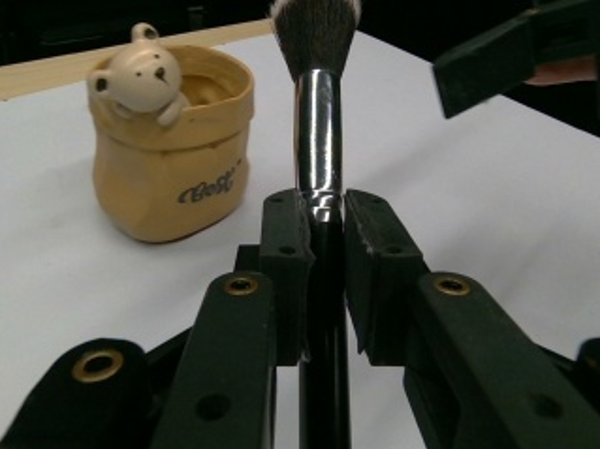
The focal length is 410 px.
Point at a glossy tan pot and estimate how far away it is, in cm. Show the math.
Pixel: (170, 149)
Endpoints: (96, 133), (249, 133)
Span in the image = 249 − 96 = 153 px
Actual span ≈ 7.0 cm
Distance from the camera = focal length × actual span ÷ span in the image = 410 × 7.0 ÷ 153 = 18.8 cm
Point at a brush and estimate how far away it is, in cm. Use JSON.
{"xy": [316, 104], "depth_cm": 10.4}
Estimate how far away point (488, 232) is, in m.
0.265
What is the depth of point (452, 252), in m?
0.246
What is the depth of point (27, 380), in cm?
15.6
